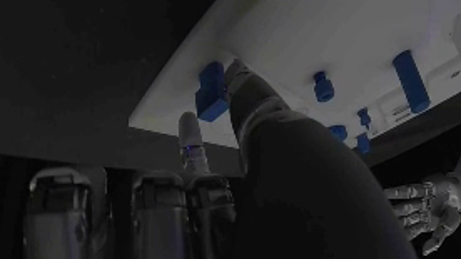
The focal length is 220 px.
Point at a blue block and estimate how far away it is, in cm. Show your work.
Position in the image: (408, 72)
Endpoints: (401, 54), (422, 110)
Size in the image = √((422 − 401)² + (110 − 54)²) = 60 px
True size ≈ 3.8 cm
Depth = focal length × true size / size in the image = 220 × 3.8 / 60 = 13.9 cm
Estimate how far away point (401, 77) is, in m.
0.14
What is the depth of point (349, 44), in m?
0.13
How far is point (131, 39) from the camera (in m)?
0.12
